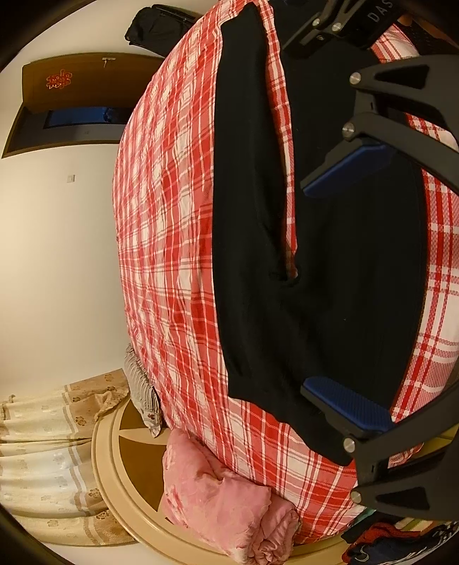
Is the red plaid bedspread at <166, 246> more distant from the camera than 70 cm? nope
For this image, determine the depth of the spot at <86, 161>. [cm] 159.5 cm
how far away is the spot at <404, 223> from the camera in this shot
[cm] 14.6 cm
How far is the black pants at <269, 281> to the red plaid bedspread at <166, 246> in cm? 39.3 cm
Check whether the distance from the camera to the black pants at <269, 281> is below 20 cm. nope
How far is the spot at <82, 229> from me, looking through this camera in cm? 165.1 cm
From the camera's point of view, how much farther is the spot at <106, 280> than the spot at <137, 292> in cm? 87.6 cm
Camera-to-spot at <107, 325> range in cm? 176.3 cm
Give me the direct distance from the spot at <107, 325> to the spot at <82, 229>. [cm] 99.0 cm
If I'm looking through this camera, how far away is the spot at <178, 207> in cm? 47.8 cm
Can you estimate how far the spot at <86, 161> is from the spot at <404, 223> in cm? 269.7 cm
